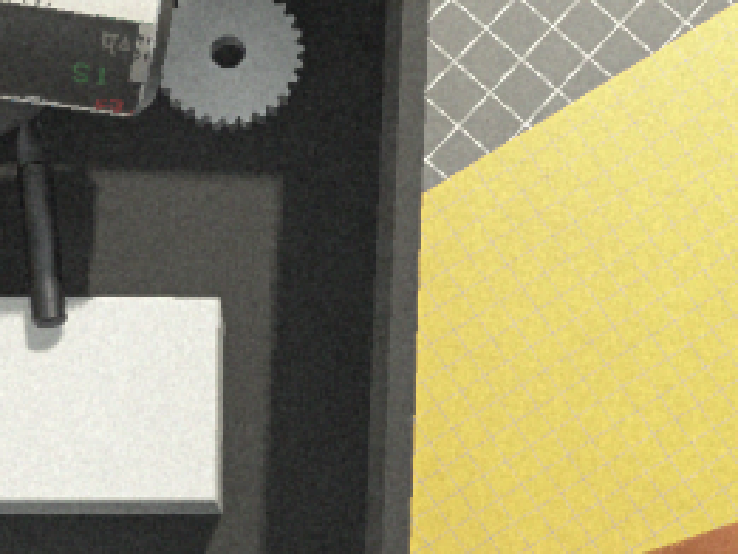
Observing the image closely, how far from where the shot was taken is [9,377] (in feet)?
1.664

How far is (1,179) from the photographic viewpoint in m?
0.564

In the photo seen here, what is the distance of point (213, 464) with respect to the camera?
1.654ft

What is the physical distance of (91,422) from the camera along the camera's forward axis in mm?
505

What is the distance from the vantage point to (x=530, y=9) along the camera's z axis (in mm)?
588

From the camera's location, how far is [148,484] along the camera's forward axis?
1.647 ft
